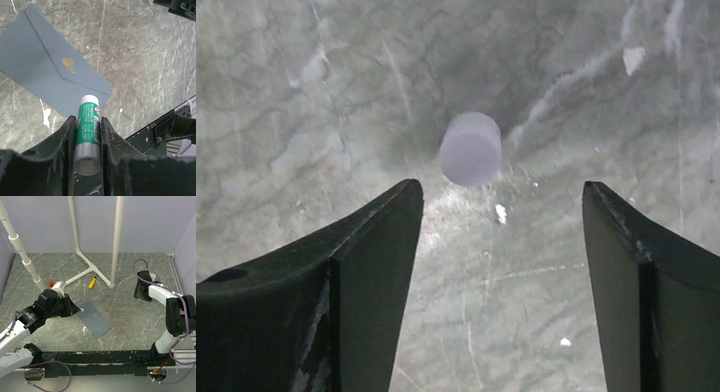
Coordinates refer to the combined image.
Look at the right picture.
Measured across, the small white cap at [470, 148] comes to 0.020 m.
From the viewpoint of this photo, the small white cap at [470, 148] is 0.149 m away.
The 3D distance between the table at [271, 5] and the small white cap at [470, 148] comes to 0.080 m.
